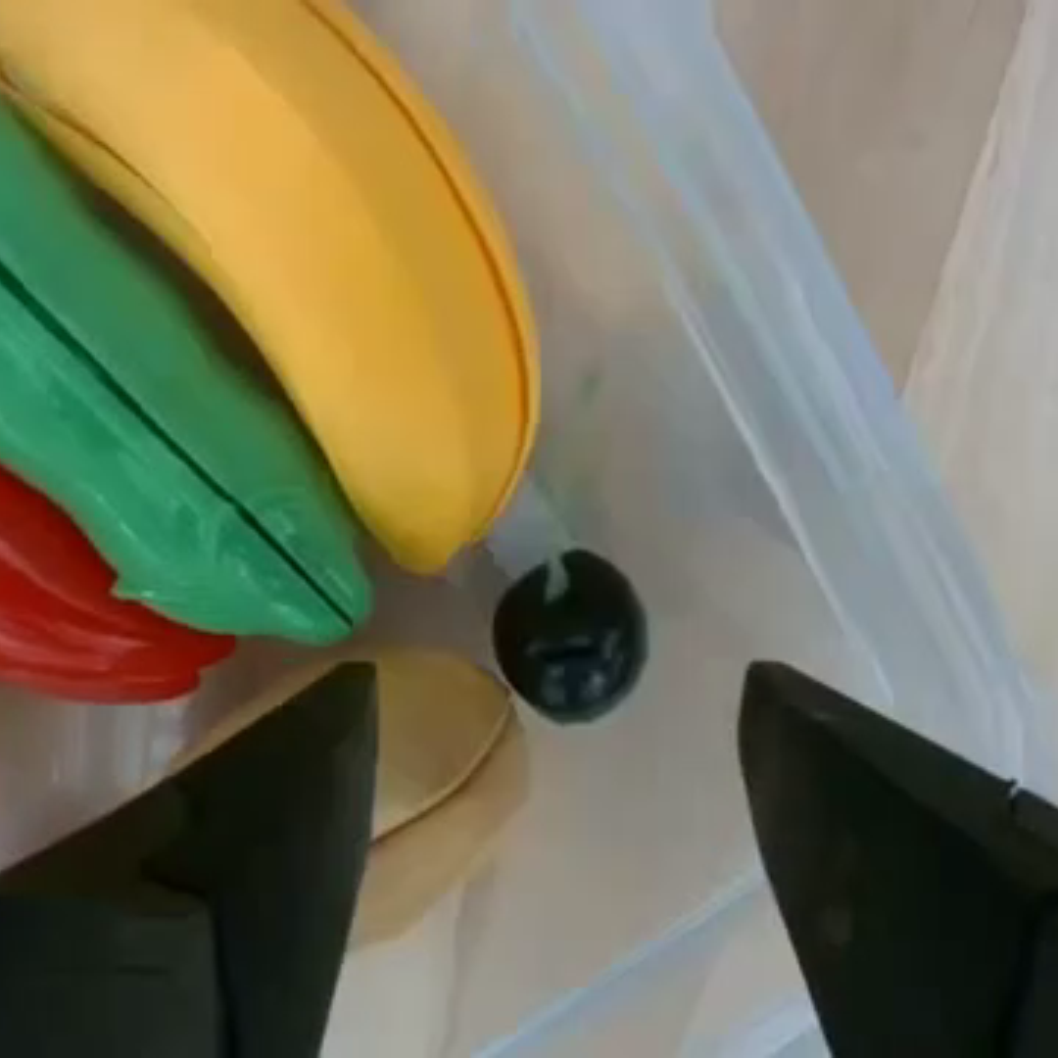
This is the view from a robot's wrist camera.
width of the small dark round fruit (mm)? Format: JSON -> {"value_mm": 22}
What's the distance from my viewpoint to the small dark round fruit (mm)? Format: JSON -> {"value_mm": 133}
